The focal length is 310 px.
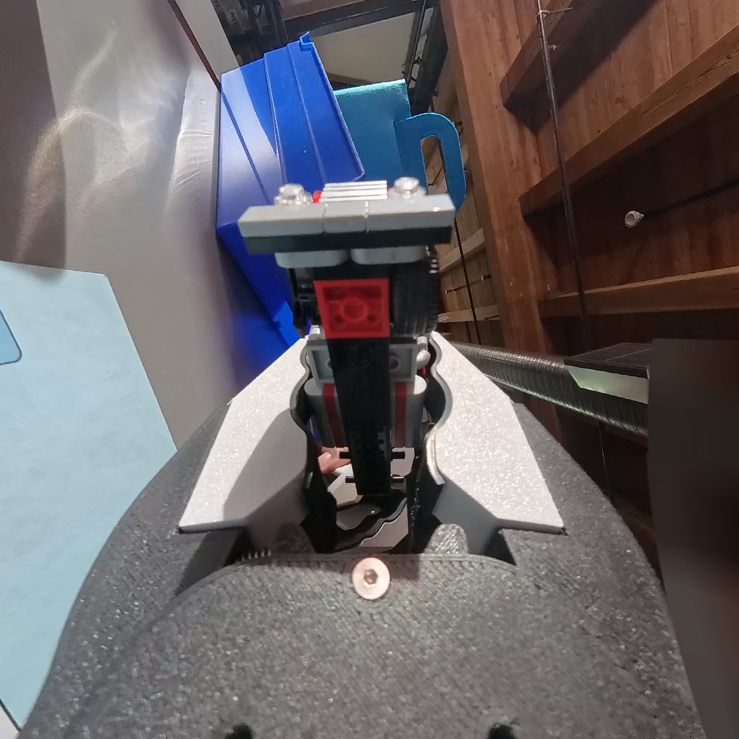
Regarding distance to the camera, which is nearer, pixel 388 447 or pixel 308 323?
pixel 308 323

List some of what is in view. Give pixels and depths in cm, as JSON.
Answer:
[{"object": "tyre", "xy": [416, 303], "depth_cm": 7.2}, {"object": "blue bin", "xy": [280, 168], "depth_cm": 21.8}, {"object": "light blue booklet", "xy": [59, 380], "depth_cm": 7.4}]

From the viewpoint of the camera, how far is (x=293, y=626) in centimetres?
4.5

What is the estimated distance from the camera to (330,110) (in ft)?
0.782

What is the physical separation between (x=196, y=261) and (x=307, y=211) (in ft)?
0.441

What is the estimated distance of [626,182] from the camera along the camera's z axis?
8.769ft

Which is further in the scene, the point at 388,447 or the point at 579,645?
the point at 388,447

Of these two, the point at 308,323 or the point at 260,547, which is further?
the point at 308,323

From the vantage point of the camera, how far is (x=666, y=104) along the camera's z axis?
1961mm

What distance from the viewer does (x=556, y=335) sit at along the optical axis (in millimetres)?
3921

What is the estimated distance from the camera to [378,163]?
54.1 centimetres

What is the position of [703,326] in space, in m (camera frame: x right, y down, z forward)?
(2.512, -0.323, 2.335)

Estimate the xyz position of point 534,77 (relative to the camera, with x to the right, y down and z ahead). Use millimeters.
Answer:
(1676, -2978, 3158)

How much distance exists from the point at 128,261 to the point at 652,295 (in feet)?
10.660

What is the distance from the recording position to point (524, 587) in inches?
1.93

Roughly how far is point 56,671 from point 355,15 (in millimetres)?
5710

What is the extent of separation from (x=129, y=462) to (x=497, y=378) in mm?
4309

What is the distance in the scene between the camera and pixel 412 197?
0.063 metres
